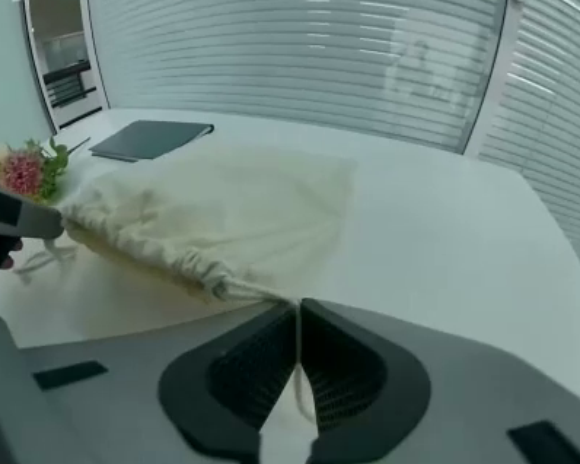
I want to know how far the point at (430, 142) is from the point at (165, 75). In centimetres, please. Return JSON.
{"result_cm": 66.6}

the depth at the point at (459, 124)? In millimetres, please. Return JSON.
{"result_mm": 321}

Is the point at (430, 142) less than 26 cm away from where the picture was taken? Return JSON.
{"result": false}

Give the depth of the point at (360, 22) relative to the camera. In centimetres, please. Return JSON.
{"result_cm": 26.0}

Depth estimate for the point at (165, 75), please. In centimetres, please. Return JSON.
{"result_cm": 44.2}

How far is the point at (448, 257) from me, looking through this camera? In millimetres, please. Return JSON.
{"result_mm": 192}

